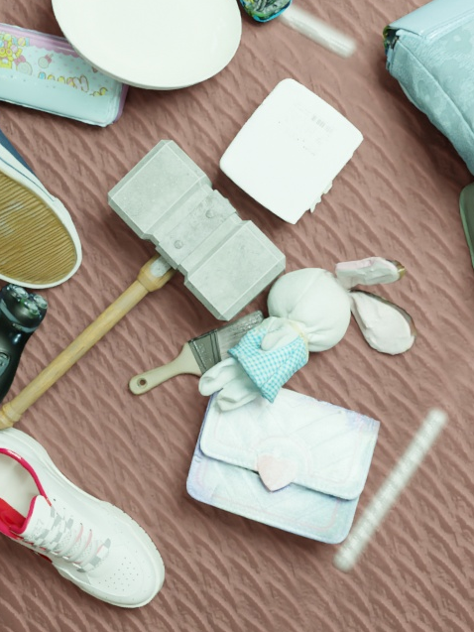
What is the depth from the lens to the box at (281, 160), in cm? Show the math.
Edges: (327, 102), (254, 200)
Physical size across the view: about 11.6 cm
Apparent size = sqrt((327 - 254)^2 + (200 - 102)^2) = 122 px
Focal length: about 910 px
Distance from the camera = focal length * physical size / apparent size = 910 * 11.6 / 122 = 86.5 cm
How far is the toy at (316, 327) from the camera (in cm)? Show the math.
Edges: (199, 389), (403, 269)
Physical size across the view: about 22.0 cm
Apparent size = sqrt((403 - 199)^2 + (389 - 269)^2) = 237 px
Distance from the camera = focal length * physical size / apparent size = 910 * 22.0 / 237 = 84.5 cm
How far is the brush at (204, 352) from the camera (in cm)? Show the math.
Edges: (134, 394), (261, 312)
Physical size across the view: about 15.0 cm
Apparent size = sqrt((261 - 134)^2 + (394 - 312)^2) = 151 px
Distance from the camera = focal length * physical size / apparent size = 910 * 15.0 / 151 = 90.4 cm
